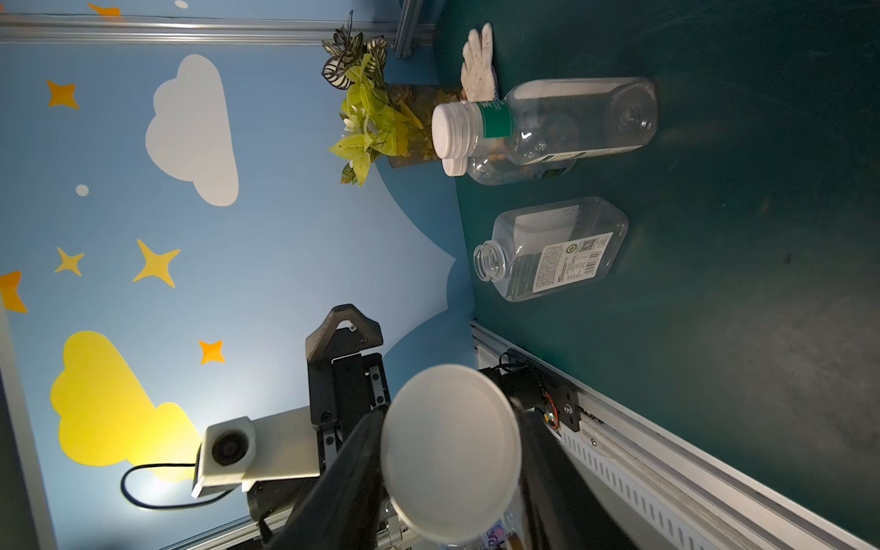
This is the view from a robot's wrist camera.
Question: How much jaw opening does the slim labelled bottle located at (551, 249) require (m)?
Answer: 0.10 meters

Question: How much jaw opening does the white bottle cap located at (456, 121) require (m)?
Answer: 0.04 meters

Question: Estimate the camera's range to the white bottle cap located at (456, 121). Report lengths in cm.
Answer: 24 centimeters

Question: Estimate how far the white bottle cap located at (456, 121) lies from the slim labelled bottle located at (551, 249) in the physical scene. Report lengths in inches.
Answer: 6 inches

